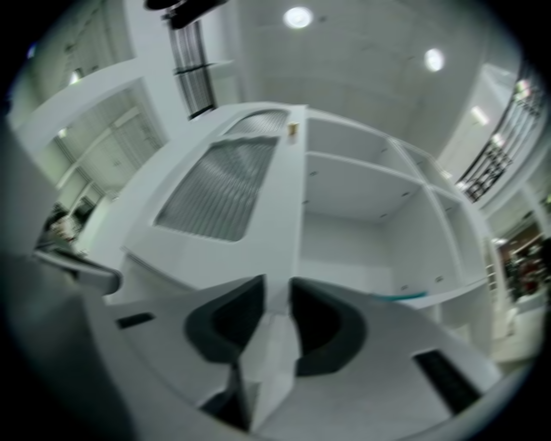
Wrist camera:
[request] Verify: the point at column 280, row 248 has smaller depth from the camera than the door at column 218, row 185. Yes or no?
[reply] Yes.
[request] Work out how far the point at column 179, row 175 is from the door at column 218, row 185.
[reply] Approximately 11.0 centimeters.
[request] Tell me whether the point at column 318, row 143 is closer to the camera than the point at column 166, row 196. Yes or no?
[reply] No.
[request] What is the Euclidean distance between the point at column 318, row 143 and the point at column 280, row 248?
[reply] It's about 59.9 centimeters.
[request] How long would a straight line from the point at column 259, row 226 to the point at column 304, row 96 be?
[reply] Straight line: 483.6 centimeters.
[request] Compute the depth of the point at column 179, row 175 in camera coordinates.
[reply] Close to 22.1 centimeters.
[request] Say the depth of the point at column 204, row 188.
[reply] It's roughly 19.9 centimeters from the lens.
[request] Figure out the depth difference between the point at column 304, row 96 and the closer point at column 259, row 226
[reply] Close to 299.6 centimeters.
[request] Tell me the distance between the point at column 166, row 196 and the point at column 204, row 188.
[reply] That's roughly 7.9 centimeters.
